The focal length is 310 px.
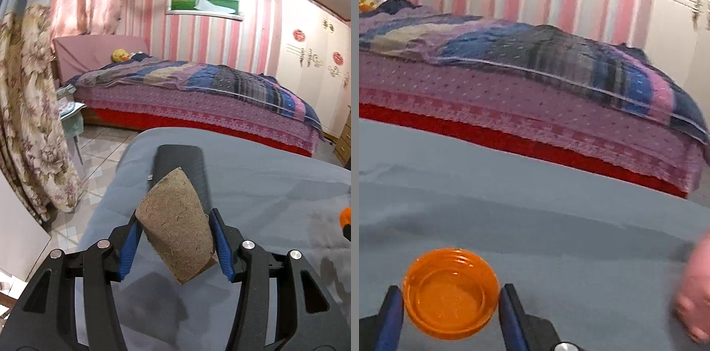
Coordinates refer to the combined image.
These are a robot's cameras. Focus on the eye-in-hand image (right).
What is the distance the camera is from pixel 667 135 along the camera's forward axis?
101.5 centimetres

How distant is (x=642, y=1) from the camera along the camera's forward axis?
2.474m

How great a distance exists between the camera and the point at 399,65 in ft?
3.486

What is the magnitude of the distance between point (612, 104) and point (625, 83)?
0.312 ft

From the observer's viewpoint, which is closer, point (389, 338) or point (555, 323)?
point (389, 338)

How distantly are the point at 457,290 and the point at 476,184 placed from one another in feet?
0.540

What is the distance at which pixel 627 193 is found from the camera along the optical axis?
0.330 meters

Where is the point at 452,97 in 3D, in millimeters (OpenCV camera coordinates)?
(-289, -291, 1098)

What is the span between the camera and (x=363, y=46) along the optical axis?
105.0 centimetres

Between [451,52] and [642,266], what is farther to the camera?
[451,52]

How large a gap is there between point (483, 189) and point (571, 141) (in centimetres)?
85.5

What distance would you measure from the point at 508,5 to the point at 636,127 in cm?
227.7

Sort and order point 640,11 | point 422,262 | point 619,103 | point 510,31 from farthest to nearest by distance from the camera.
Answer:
point 640,11 → point 510,31 → point 619,103 → point 422,262

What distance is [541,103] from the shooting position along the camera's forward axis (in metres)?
1.059

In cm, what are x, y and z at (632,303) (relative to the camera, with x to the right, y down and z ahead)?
(8.0, 9.2, 21.6)

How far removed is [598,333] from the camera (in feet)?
0.611

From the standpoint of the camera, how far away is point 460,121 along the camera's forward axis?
113.4 cm
